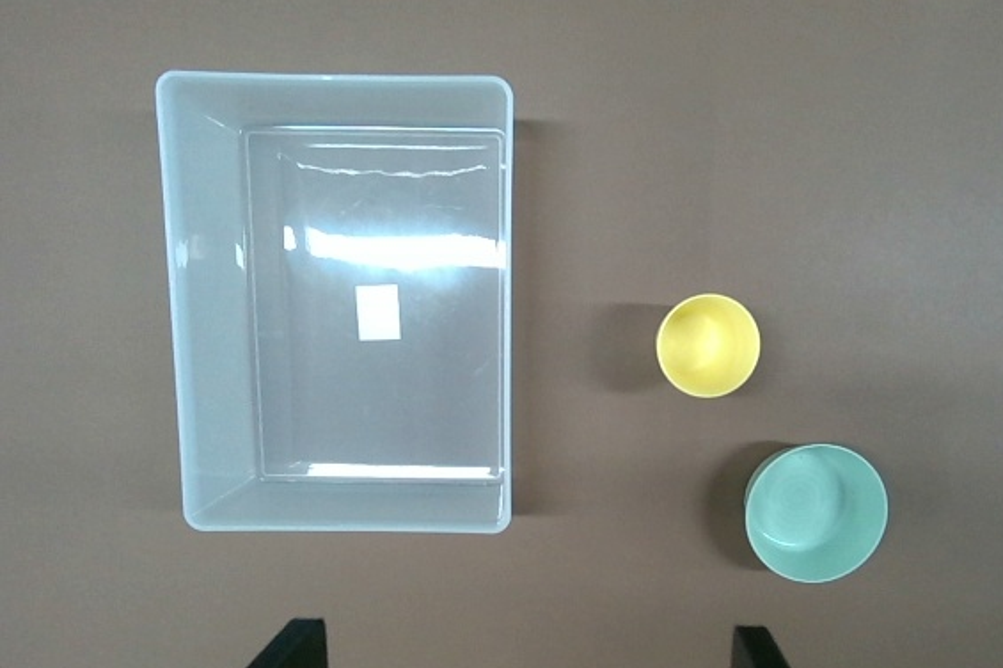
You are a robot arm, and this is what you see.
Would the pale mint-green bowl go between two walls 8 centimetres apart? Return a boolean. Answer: False
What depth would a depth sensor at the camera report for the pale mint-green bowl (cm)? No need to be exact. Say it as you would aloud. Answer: Sixty-one centimetres.
